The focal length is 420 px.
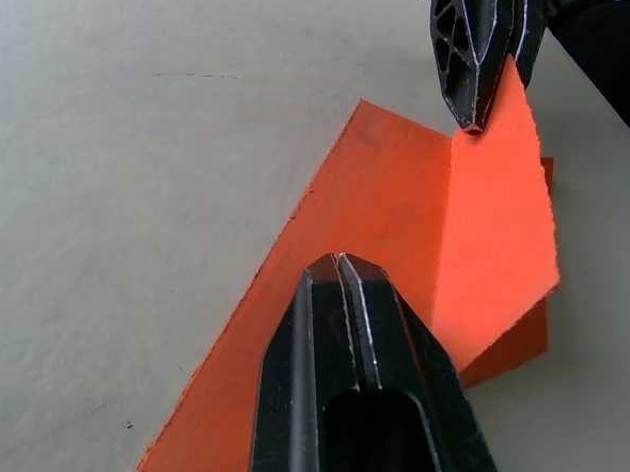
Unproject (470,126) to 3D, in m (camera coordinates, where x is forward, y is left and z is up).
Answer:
(0.135, -0.049, 0.035)

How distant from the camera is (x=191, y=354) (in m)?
0.092

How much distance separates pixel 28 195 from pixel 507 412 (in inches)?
5.61

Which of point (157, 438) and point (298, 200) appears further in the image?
point (298, 200)

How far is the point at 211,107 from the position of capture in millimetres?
161

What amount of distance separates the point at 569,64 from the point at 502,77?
0.136 meters

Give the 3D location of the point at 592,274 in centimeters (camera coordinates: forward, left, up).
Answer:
(13.2, -8.7, -1.2)

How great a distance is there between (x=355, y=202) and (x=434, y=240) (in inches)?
1.00

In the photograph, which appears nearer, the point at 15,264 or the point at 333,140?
the point at 15,264

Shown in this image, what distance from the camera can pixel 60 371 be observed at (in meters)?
0.089

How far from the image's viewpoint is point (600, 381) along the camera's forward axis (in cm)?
10.7

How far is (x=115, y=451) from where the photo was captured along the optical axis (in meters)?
0.078

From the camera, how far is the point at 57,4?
0.652 feet

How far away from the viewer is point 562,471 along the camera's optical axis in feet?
0.303

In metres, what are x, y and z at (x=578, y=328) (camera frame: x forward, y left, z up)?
(0.117, -0.073, -0.026)

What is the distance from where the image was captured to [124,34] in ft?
0.615

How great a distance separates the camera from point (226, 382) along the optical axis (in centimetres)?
8.4

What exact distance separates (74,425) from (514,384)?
9.9 centimetres

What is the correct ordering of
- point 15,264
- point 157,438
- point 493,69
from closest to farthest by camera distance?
point 157,438
point 15,264
point 493,69

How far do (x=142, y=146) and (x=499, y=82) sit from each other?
4.66 inches

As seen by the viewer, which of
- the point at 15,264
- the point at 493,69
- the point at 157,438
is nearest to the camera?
the point at 157,438

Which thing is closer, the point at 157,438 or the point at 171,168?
the point at 157,438

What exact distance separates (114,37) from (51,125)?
0.065 metres
